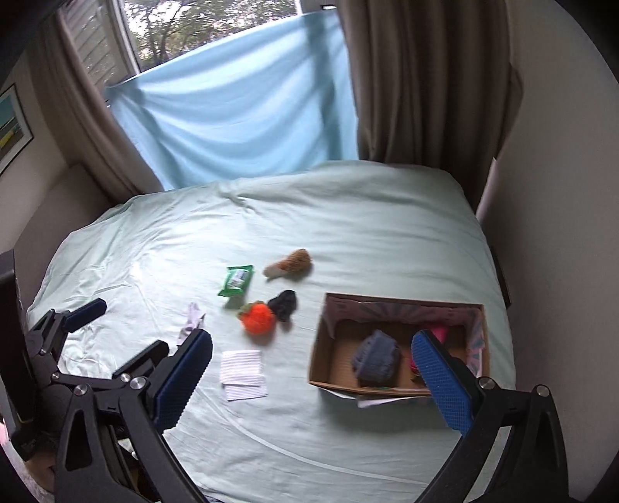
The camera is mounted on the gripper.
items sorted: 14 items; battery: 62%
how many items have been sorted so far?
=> 14 items have been sorted so far.
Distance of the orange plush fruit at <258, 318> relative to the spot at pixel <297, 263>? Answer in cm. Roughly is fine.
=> 16 cm
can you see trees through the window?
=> yes, there are some trees visible outside the window.
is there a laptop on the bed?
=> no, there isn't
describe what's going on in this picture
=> a bed with a pale sheet sits by a window with brown curtains and a light blue cloth hanging across it. a few small items and an open cardboard box are spread out on the bed. black gripper arms with blue pads reach in from the bottom of the view.
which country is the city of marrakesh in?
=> morocco
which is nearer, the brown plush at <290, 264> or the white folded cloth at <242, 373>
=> the white folded cloth
